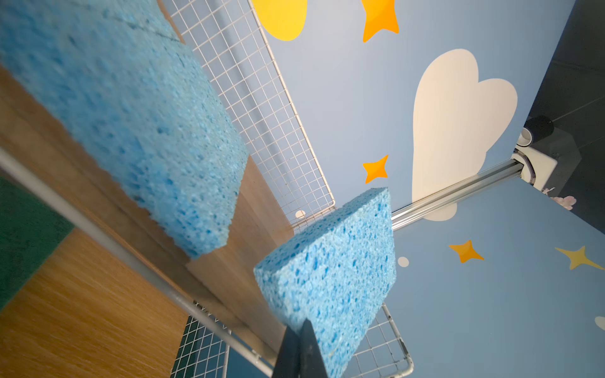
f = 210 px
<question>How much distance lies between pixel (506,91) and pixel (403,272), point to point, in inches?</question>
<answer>Roughly 15.0 inches.</answer>
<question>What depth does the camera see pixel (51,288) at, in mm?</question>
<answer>Around 163 millimetres.</answer>
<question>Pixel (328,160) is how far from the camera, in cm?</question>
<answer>Approximately 39.3 centimetres.</answer>
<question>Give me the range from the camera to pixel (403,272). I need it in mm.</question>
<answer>Estimated at 486 millimetres.</answer>
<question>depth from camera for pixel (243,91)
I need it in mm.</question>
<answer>303 millimetres from the camera.</answer>
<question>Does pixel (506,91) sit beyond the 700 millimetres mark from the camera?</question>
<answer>no</answer>
